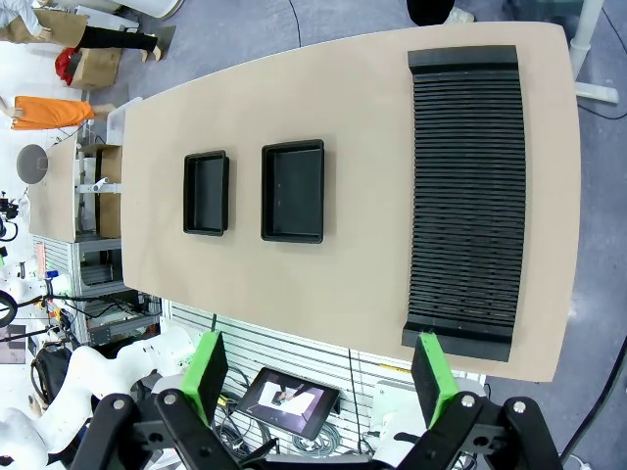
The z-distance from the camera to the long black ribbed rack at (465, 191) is 19.6in.
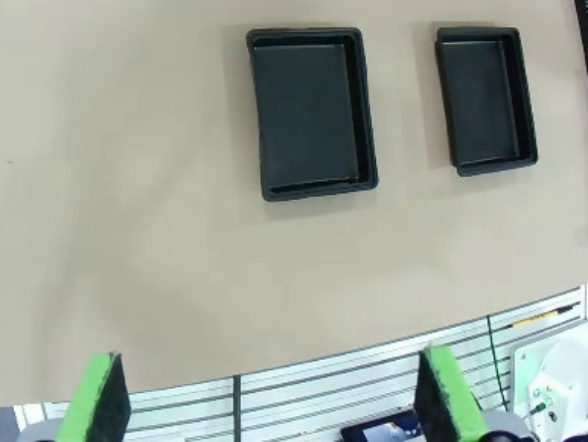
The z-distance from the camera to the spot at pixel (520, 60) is 27.1in.
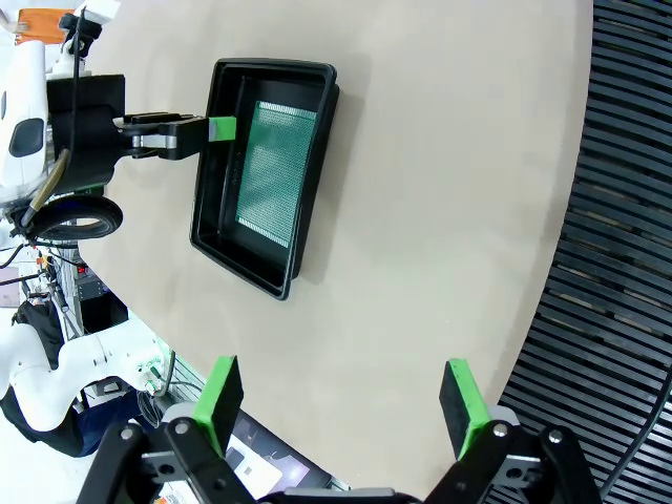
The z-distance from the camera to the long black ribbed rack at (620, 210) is 6.2in.
